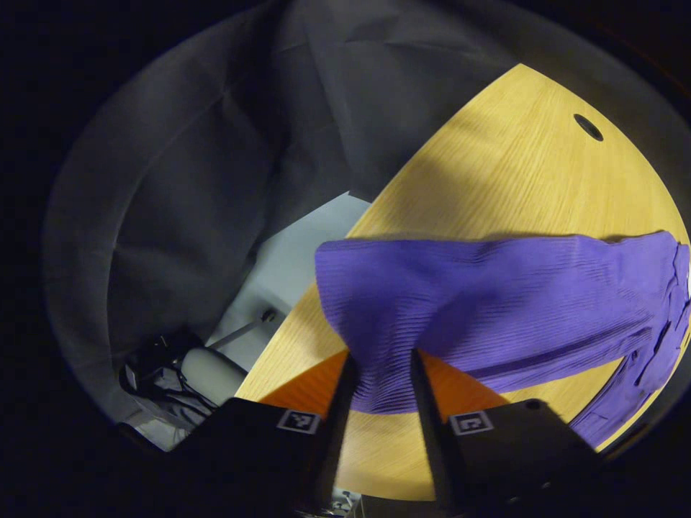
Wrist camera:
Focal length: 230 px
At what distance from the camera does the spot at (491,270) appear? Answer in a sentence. I'd say 0.129m.
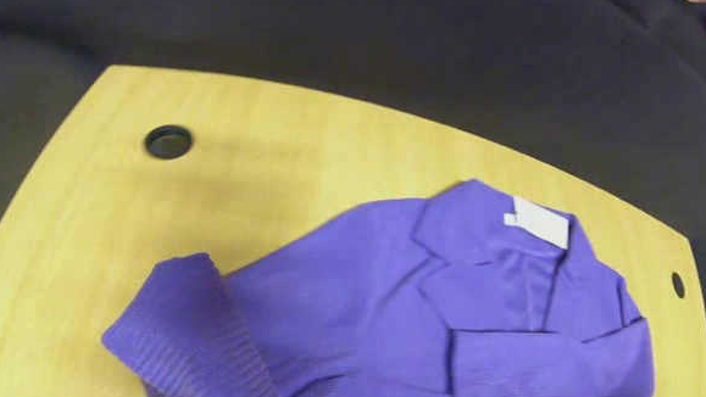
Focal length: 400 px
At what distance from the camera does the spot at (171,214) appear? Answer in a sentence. I'd say 0.354m.
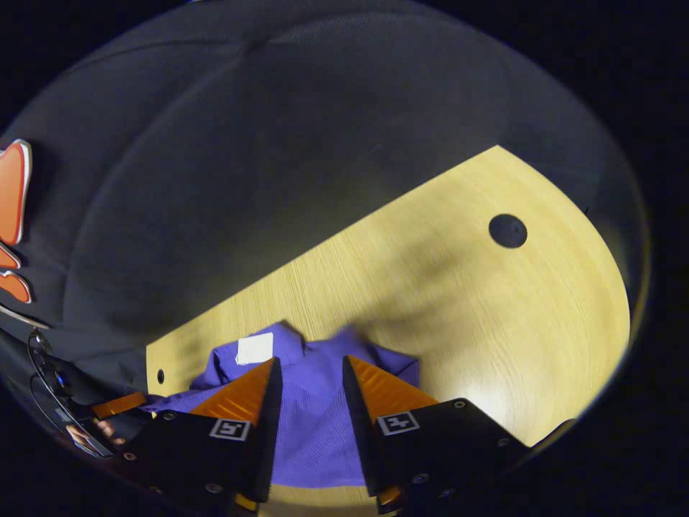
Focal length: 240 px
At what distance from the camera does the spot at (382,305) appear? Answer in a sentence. I'd say 0.284m.
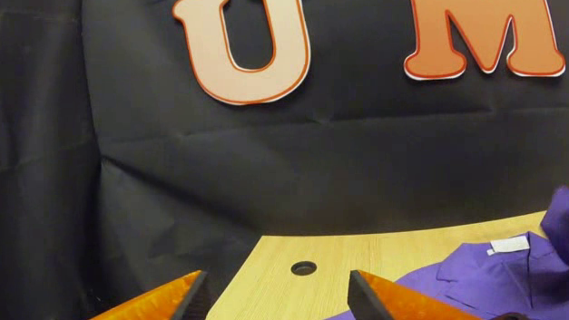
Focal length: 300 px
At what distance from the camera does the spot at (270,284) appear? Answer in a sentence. I'd say 0.559m.
